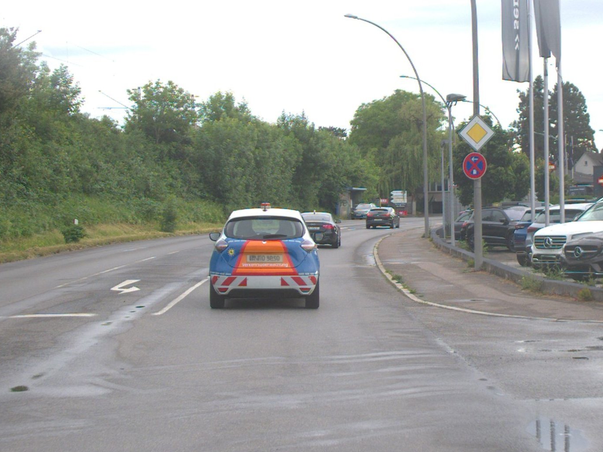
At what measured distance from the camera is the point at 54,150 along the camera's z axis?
63925 millimetres

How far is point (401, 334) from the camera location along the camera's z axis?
19349 millimetres

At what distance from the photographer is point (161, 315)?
22378mm

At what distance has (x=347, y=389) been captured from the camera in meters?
13.5

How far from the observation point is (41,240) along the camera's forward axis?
5349cm

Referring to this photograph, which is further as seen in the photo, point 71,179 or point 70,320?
point 71,179

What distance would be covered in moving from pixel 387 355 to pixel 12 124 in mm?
42544

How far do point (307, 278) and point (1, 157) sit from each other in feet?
116

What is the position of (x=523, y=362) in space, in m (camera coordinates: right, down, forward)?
(2.31, 1.41, 15.68)

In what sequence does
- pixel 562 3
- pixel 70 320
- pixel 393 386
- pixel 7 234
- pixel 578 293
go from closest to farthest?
pixel 393 386
pixel 70 320
pixel 578 293
pixel 562 3
pixel 7 234

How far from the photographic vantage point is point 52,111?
219ft

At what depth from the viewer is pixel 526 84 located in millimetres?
37564

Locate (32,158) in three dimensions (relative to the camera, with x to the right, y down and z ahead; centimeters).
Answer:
(-1053, -262, 5883)

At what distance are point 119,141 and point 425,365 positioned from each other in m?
63.5

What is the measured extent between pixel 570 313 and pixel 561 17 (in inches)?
448

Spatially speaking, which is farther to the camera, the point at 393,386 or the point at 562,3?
the point at 562,3

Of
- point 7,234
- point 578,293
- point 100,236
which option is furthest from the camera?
point 100,236

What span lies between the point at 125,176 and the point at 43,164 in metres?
16.1

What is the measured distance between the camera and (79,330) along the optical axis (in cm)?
1980

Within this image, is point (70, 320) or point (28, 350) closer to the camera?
point (28, 350)

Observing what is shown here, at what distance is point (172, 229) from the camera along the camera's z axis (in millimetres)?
78383

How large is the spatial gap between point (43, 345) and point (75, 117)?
1965 inches

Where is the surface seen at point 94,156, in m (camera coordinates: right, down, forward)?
(-9.47, -3.19, 68.96)
